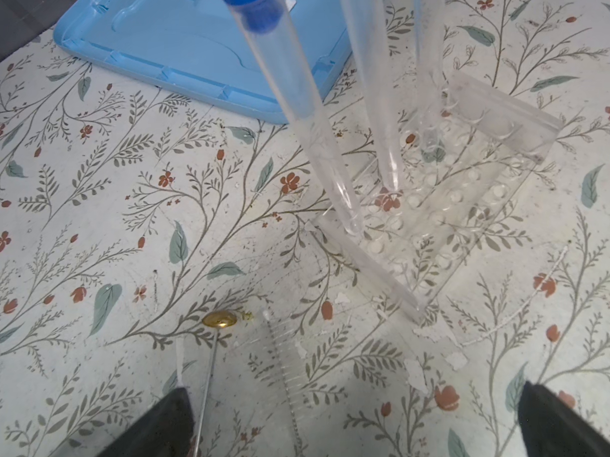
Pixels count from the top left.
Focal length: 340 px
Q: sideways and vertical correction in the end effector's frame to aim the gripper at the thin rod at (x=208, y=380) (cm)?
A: left: 8.5, down: 8.2
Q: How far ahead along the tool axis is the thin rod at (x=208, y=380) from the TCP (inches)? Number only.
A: 3.0
